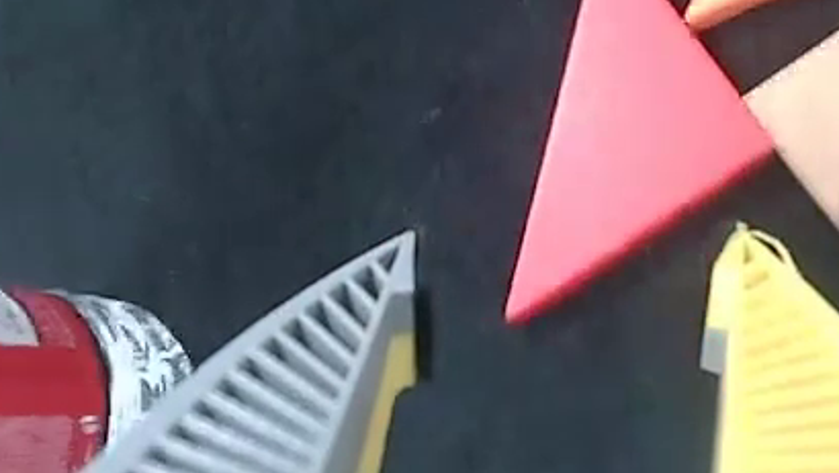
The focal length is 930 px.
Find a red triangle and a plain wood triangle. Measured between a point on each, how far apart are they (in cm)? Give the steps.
Red triangle: at (653, 132), depth ≈ 20.6 cm
Plain wood triangle: at (813, 105), depth ≈ 19.8 cm
Difference across the image ≈ 3.3 cm
Depth difference = 20.6 - 19.8 = 0.8 cm
Straight-line distance = √(difference across the image² + depth difference²) = √(3.3² + 0.8²) = 3.4 cm
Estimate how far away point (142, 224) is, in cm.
26.6
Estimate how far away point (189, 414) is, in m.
0.09
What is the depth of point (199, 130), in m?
0.27
